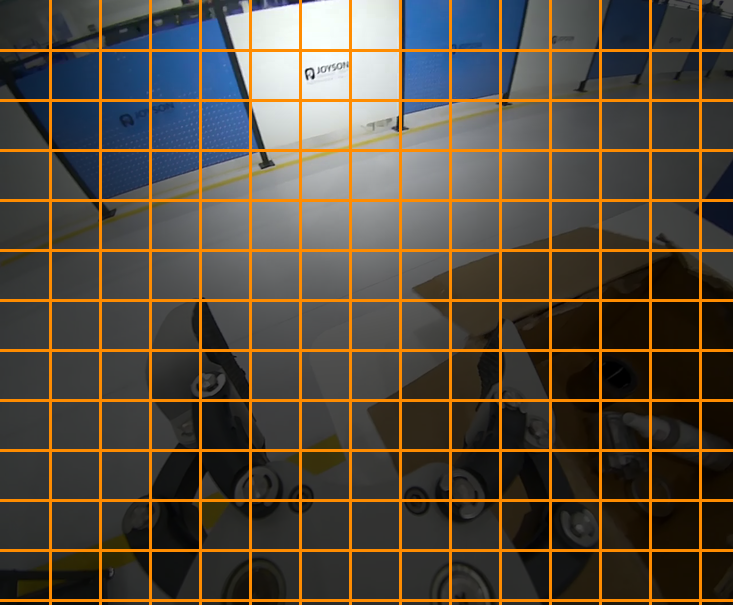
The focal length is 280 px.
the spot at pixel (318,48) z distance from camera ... 2.04m
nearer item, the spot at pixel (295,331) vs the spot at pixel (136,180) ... the spot at pixel (295,331)
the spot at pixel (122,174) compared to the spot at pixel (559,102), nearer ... the spot at pixel (122,174)
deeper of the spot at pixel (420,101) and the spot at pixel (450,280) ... the spot at pixel (420,101)
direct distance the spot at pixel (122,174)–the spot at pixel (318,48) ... 1.83m
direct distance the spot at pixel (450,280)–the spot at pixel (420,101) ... 3.12m
